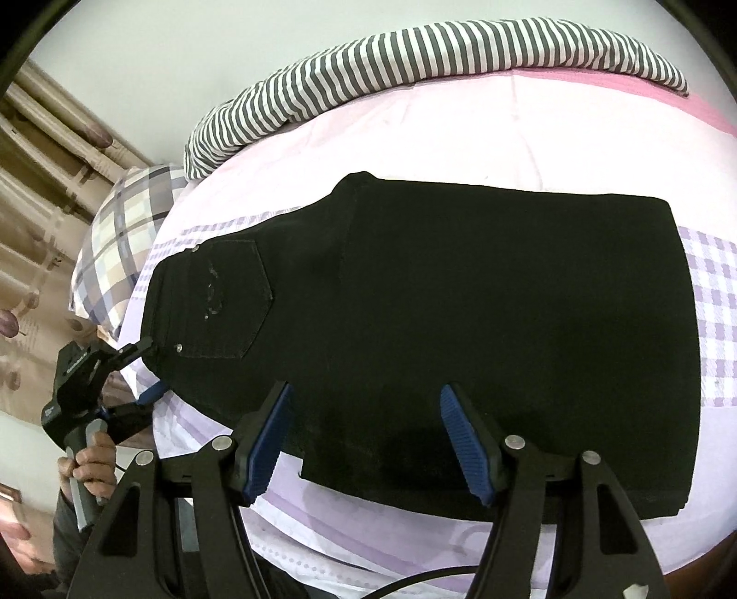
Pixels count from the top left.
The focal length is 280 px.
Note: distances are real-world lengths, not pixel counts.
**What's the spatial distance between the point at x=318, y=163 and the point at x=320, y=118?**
130 millimeters

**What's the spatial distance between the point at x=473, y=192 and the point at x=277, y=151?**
342 millimeters

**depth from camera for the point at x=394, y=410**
146 millimeters

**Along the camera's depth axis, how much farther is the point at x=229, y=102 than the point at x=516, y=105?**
175 millimeters

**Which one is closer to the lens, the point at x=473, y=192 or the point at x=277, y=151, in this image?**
the point at x=473, y=192

